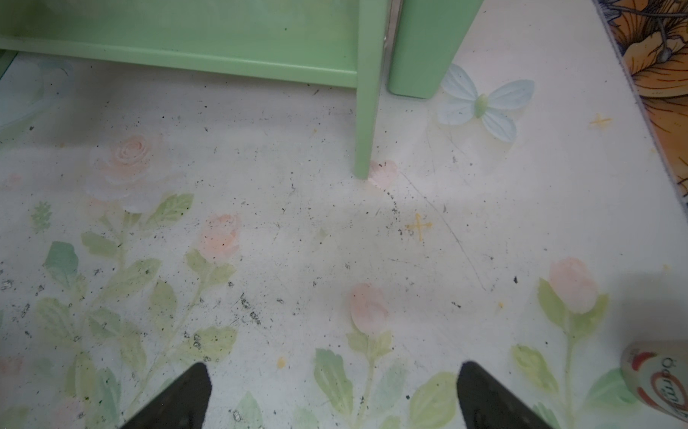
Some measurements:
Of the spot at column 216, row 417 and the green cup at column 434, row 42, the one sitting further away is the green cup at column 434, row 42.
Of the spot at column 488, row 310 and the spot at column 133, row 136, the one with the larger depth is the spot at column 133, row 136.
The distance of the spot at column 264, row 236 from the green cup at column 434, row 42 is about 8.9 inches.
